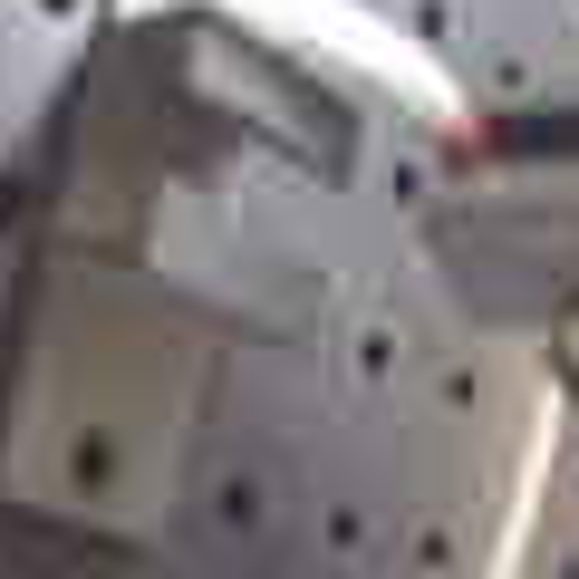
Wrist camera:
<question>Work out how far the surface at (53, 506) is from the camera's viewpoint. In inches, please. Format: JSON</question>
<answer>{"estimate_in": 5.7}</answer>
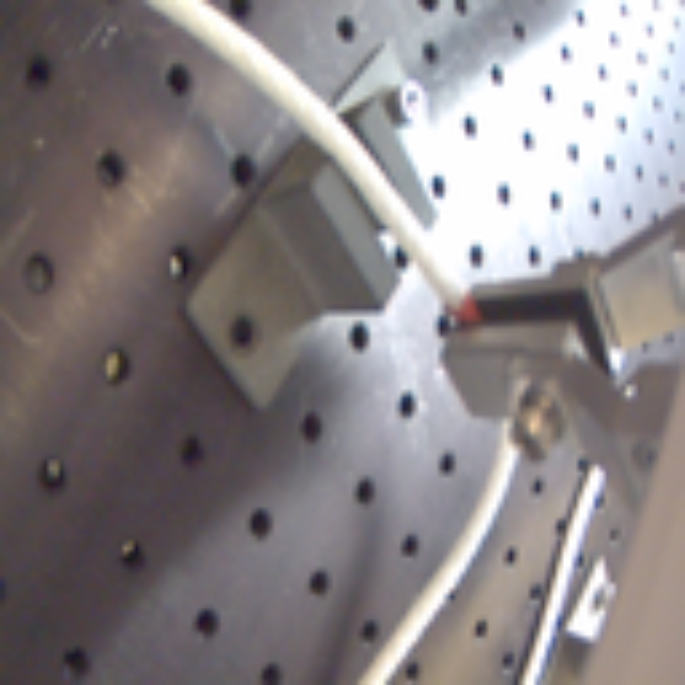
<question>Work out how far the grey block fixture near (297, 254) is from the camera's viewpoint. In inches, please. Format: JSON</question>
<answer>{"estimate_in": 5.6}</answer>
